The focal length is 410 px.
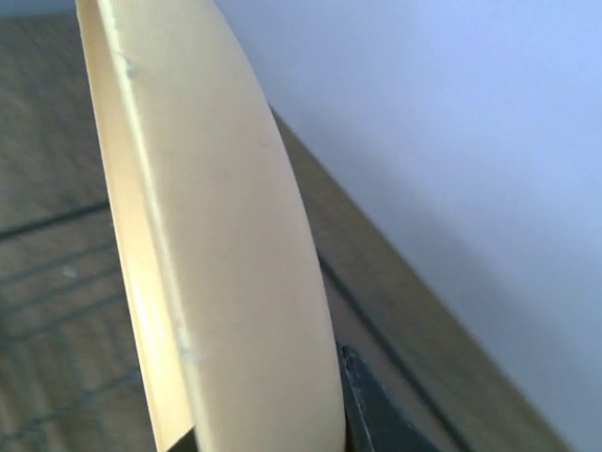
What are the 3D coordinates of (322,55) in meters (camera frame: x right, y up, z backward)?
(0.024, 0.189, -0.450)

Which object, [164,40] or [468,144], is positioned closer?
[164,40]

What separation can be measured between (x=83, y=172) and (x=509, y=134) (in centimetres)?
39.6

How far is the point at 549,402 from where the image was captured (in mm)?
376

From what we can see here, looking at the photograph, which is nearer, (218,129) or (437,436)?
(218,129)

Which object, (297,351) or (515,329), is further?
(515,329)

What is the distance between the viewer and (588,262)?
306 millimetres

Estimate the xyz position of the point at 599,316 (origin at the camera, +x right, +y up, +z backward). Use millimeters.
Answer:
(230, -70, -314)

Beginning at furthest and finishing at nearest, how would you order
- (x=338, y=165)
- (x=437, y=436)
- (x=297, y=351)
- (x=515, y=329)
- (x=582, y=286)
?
1. (x=338, y=165)
2. (x=515, y=329)
3. (x=437, y=436)
4. (x=582, y=286)
5. (x=297, y=351)

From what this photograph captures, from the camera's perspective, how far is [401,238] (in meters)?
0.45

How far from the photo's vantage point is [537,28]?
27.9cm

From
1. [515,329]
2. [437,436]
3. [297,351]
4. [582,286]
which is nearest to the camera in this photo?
[297,351]

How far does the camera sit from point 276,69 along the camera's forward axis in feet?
1.72

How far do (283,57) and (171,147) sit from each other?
1.610ft

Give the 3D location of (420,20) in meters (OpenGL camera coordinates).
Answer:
(0.102, 0.175, -0.344)

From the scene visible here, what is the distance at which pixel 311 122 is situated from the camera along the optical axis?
0.51m

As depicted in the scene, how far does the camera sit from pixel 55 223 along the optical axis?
1.201 feet

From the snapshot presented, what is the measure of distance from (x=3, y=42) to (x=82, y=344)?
16.23 inches

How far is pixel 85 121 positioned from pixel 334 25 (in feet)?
0.96

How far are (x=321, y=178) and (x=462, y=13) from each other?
240 millimetres

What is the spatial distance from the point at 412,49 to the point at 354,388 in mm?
357

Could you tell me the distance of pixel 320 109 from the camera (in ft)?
1.59

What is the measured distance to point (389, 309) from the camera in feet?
1.36
